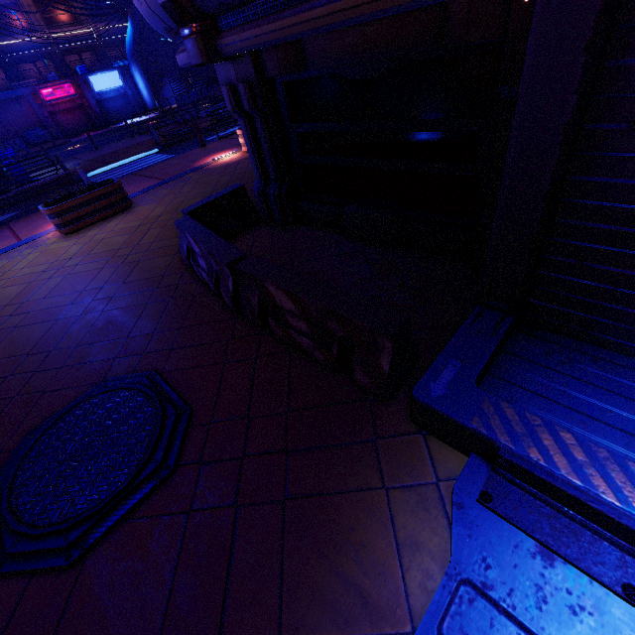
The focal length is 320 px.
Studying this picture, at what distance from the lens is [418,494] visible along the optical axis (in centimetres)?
264

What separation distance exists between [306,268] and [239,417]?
115 inches

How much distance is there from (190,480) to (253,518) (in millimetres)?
780

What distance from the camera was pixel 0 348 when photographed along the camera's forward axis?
5.48 m

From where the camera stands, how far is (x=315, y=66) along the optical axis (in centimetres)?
482

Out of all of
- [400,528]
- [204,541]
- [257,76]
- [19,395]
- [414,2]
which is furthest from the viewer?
[257,76]

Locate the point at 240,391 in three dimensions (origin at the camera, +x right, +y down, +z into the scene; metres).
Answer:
(-0.92, 0.89, 3.81)

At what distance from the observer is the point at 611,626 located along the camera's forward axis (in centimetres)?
186

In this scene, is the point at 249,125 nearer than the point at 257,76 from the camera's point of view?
No

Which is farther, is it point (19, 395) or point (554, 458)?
point (19, 395)

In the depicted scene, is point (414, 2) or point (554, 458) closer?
point (554, 458)

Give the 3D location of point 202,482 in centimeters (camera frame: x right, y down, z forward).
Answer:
(-110, 159, 306)

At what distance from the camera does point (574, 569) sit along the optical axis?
2.05 m

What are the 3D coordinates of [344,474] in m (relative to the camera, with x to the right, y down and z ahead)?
(0.25, 1.42, 2.87)

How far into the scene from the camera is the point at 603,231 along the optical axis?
2570mm

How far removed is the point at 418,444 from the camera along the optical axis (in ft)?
9.67

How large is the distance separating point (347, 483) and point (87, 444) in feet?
9.49

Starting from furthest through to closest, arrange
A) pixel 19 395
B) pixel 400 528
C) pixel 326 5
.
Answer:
pixel 19 395 > pixel 326 5 > pixel 400 528

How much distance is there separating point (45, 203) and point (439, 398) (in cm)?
1179

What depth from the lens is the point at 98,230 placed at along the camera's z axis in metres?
9.18

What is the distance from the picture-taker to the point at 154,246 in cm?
756

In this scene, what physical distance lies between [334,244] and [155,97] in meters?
45.7

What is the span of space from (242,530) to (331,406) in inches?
53.9
